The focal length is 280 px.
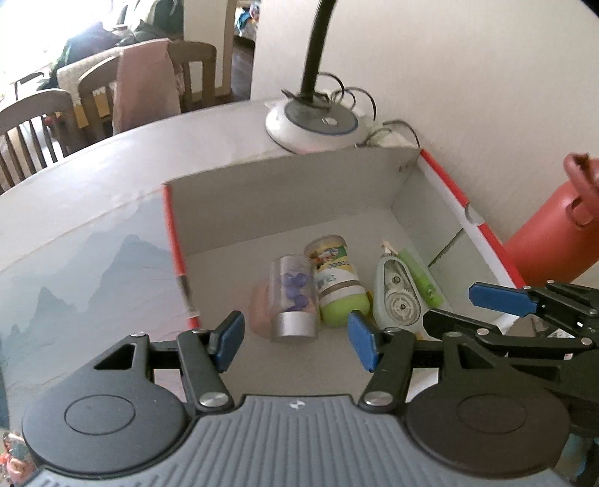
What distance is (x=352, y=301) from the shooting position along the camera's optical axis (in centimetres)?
23.2

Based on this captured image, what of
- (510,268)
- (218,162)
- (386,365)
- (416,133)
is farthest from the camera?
(416,133)

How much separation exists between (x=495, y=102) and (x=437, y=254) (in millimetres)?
301

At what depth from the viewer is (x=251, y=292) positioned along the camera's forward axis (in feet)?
0.873

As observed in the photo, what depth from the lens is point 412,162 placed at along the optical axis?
0.291 meters

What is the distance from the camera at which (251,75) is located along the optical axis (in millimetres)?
2088

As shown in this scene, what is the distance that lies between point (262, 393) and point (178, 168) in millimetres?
297

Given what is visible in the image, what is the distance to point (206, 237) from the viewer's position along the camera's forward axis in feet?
0.863

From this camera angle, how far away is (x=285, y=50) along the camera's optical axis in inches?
26.75

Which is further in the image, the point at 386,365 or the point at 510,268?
the point at 510,268

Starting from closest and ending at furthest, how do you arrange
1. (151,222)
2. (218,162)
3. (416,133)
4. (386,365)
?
(386,365) → (151,222) → (218,162) → (416,133)

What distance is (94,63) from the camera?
0.943 metres

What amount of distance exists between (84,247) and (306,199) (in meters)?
0.261

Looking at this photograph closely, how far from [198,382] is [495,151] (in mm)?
521

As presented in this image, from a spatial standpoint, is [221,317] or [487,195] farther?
[487,195]

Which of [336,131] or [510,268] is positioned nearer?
[510,268]

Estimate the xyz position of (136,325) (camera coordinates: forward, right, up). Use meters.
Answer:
(0.229, -0.152, -0.070)

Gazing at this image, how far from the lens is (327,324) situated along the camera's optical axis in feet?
0.793

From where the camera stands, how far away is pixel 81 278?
23.9 cm

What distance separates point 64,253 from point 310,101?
0.429 meters

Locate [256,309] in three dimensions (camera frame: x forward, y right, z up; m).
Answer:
(0.246, -0.037, -0.052)

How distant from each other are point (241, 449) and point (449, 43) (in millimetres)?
568

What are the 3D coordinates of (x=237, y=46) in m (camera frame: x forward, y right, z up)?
(2.492, -0.664, 2.284)
